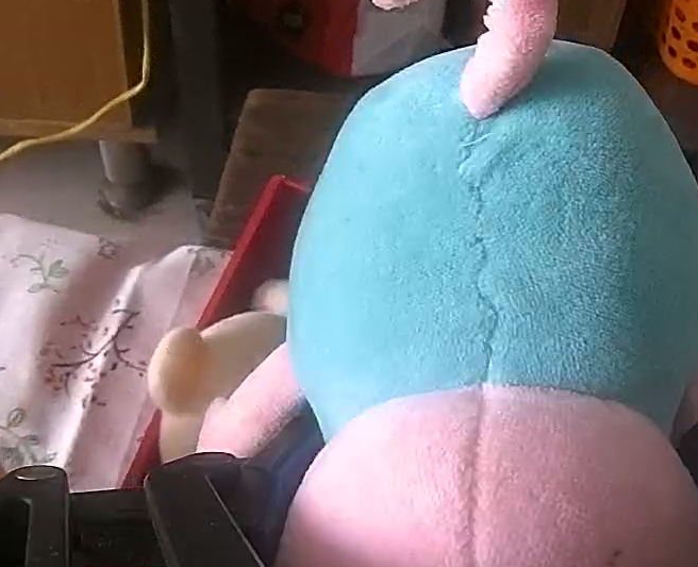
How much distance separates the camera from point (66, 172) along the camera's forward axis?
2.376ft

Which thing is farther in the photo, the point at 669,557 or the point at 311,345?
the point at 311,345

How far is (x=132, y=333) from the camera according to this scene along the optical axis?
350mm

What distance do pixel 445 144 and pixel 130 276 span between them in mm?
288

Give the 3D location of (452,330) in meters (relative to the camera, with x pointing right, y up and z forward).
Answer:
(0.013, -0.006, 0.099)

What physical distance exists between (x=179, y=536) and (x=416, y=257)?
0.046 meters

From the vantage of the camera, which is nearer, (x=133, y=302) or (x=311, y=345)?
(x=311, y=345)

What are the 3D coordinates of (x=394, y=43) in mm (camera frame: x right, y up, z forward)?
(34, 200, 644)

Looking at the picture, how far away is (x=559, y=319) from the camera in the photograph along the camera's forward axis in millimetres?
96

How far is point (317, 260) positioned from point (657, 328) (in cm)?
4.8

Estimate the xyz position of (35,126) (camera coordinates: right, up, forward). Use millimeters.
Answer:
(-267, 126, 624)

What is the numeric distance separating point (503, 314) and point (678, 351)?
2.5 cm

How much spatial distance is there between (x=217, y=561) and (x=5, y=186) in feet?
2.364

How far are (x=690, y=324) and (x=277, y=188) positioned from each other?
0.767 feet

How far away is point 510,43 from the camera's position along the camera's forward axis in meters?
0.101

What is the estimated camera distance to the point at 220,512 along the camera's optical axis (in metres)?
0.090

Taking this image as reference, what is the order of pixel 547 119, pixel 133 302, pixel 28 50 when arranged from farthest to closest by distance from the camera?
1. pixel 28 50
2. pixel 133 302
3. pixel 547 119

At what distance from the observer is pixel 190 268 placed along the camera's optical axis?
372mm

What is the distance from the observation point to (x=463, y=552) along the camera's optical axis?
82 mm

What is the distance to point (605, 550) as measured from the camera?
0.081 meters

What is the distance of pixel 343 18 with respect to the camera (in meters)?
0.627

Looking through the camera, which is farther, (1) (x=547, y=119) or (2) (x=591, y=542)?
(1) (x=547, y=119)

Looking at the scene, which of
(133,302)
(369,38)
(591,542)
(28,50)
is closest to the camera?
(591,542)
